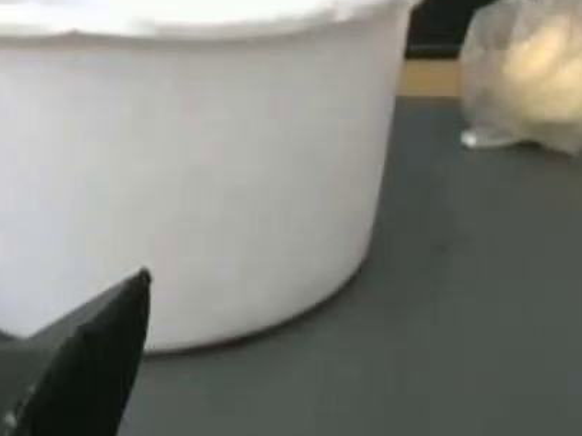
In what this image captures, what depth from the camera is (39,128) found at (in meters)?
0.205

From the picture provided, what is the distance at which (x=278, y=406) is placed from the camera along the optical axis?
22.7cm

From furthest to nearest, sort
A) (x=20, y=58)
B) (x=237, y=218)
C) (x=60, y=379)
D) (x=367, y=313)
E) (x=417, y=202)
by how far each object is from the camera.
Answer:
(x=417, y=202) > (x=367, y=313) > (x=237, y=218) > (x=20, y=58) > (x=60, y=379)

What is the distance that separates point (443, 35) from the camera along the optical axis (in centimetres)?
63.9

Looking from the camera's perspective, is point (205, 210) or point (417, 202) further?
point (417, 202)

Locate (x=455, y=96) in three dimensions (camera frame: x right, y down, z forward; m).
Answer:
(0.126, -0.069, 0.531)

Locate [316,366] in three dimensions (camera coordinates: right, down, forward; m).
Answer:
(0.009, 0.039, 0.244)

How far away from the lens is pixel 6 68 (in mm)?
199

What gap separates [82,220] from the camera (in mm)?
217

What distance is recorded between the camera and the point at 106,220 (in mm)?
216

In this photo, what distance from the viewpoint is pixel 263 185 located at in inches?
8.85

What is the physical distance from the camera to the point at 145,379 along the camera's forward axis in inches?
9.30

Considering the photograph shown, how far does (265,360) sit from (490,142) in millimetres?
244

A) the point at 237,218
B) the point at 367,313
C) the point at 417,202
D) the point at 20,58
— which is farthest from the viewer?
the point at 417,202

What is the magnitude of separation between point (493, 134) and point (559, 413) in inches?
8.93

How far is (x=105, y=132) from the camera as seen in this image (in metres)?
0.204

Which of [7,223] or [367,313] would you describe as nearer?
[7,223]

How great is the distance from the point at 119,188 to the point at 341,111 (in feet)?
0.244

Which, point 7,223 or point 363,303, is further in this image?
point 363,303

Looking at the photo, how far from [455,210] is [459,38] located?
1.030 feet

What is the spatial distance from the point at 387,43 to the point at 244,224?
0.072m

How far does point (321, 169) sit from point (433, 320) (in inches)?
2.73

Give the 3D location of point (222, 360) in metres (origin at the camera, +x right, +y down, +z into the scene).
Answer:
(-0.023, 0.038, 0.246)
